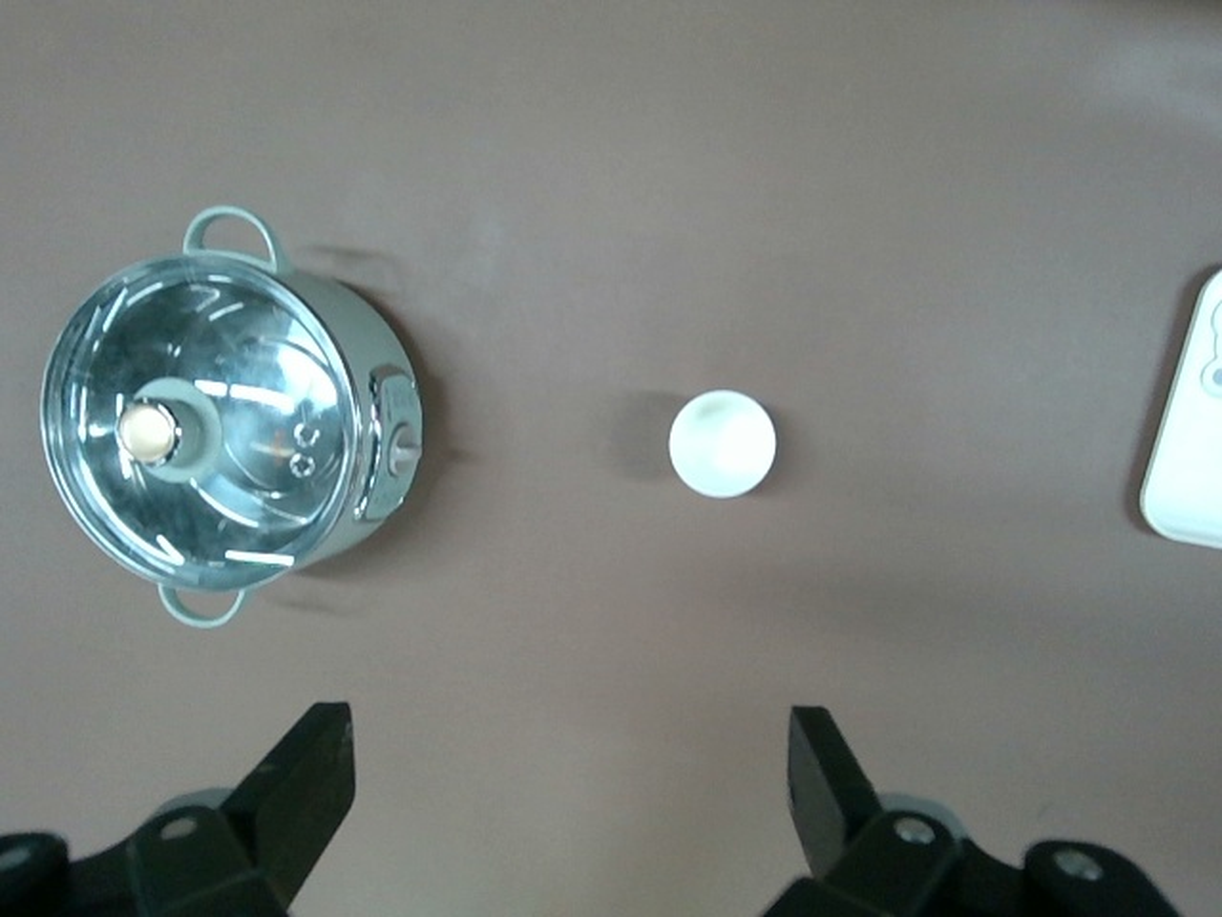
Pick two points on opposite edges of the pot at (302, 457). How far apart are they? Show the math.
True size ≈ 26.8 cm
Edge pixels: (79, 522), (374, 309)
Size in the image = sqrt((374 - 79)^2 + (522 - 309)^2) = 364 px
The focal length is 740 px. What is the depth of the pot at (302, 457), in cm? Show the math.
Depth = focal length * true size / size in the image = 740 * 26.8 / 364 = 54.5 cm
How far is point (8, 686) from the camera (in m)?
0.72
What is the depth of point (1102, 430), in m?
0.59
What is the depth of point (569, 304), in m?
0.62
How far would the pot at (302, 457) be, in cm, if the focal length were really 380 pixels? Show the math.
Depth = focal length * true size / size in the image = 380 * 26.8 / 364 = 28.0 cm
